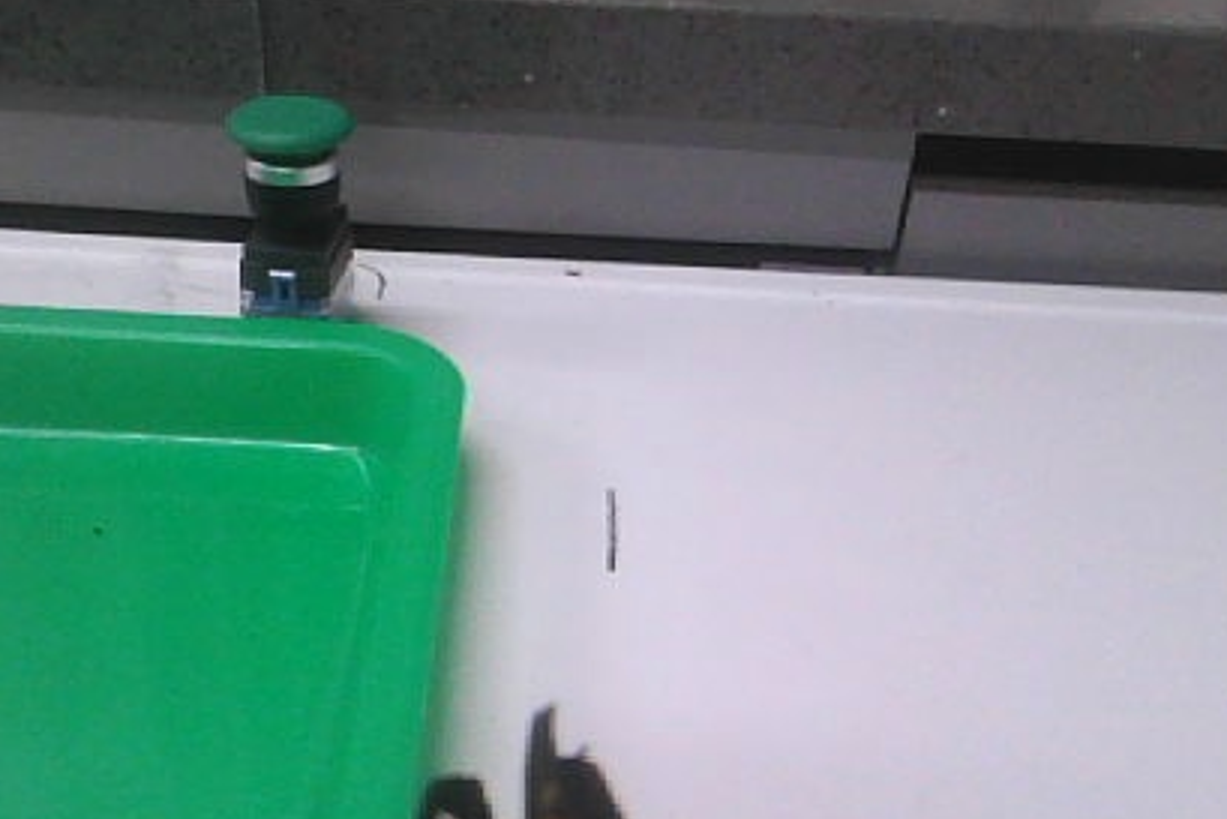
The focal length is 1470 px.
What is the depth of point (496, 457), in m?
0.43
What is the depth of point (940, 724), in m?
0.34
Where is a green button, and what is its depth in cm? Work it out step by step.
Pixel: (277, 127)
Endpoints: (229, 130), (352, 130)
Size in pixels = 352 - 229 = 123 px
Physical size ≈ 3.6 cm
Distance from the camera = focal length * physical size / size in pixels = 1470 * 3.6 / 123 = 43.0 cm
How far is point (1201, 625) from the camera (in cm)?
37.1
